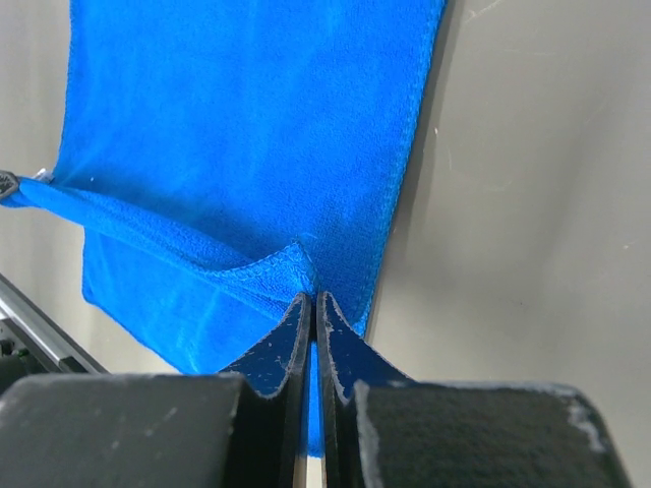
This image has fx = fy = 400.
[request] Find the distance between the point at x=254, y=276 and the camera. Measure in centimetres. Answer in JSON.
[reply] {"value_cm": 17.4}
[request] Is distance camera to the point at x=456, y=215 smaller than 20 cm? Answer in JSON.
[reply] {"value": true}
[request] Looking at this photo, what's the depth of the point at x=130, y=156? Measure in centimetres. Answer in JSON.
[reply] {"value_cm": 27.8}
